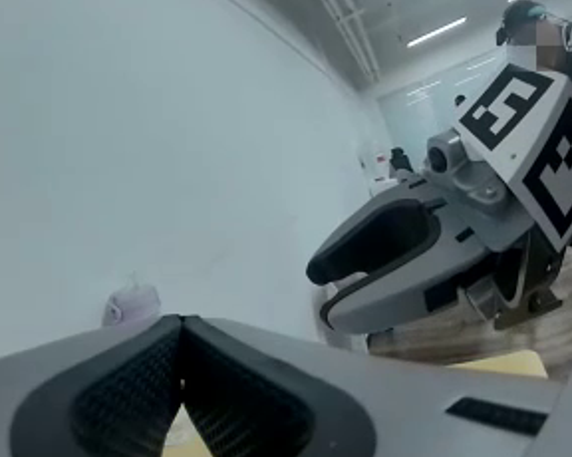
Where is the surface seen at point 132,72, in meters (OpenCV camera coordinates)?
(-0.361, -0.383, 0.598)

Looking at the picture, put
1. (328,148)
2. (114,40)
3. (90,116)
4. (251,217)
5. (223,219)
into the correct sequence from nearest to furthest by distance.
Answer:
(90,116)
(114,40)
(223,219)
(251,217)
(328,148)

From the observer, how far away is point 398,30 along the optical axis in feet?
15.956

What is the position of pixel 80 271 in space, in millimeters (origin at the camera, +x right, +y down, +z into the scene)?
(-330, 85, 421)

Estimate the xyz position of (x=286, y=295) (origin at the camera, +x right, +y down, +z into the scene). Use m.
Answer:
(0.007, 0.234, 1.100)

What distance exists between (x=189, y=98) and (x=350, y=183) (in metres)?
1.998

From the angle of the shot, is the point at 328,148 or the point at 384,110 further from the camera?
the point at 384,110

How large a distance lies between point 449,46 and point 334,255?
7130 millimetres

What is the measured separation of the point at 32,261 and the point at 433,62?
7.131m

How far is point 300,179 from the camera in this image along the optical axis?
149.5 cm

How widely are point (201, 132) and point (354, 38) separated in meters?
3.818

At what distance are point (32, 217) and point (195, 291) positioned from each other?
15.73 inches

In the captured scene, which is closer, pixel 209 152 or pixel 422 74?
pixel 209 152

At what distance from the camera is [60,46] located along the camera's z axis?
1.363 ft

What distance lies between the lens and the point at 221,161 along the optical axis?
0.881 m

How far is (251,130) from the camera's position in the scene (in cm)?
112.9

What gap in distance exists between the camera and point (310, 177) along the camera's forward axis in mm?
1645

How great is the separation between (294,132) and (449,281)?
1536 mm

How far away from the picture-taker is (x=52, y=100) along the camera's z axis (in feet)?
1.305

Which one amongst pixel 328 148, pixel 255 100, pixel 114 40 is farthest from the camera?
pixel 328 148

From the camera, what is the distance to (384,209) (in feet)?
0.781

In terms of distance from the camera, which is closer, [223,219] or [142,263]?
[142,263]

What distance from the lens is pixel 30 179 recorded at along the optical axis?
35.3 centimetres
